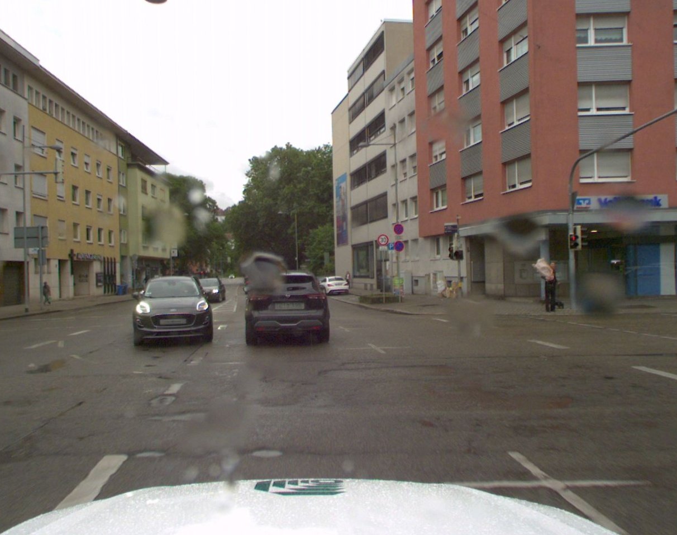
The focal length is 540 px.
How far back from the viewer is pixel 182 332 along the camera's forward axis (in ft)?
38.0

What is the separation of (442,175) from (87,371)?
1016 inches

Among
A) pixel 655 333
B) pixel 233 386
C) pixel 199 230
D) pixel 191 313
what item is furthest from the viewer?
pixel 199 230

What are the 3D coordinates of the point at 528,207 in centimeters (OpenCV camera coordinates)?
(782, -247, 2362)

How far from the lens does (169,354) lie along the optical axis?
32.2 ft

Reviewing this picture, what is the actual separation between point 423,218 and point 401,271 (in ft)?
15.2

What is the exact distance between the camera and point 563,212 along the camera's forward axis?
21786 millimetres

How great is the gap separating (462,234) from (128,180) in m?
38.1

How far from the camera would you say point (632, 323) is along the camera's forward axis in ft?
50.6

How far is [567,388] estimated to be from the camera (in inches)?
277

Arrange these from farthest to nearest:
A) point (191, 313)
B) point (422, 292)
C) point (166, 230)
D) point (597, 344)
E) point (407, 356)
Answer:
point (166, 230) > point (422, 292) > point (191, 313) > point (597, 344) > point (407, 356)

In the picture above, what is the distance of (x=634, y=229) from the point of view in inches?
929

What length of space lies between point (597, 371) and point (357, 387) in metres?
3.60

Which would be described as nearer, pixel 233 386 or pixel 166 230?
pixel 233 386

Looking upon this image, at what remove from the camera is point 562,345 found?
1074 cm

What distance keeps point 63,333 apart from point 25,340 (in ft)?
5.10

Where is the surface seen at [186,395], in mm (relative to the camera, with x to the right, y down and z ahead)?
(-1933, 1580, 6630)

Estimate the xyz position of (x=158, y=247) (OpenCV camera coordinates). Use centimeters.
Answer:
(-2093, -230, 6057)

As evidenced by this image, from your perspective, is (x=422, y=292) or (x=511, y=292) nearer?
(x=511, y=292)

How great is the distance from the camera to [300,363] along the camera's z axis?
8.83 metres

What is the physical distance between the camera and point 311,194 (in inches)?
2995

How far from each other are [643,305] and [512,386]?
53.5ft
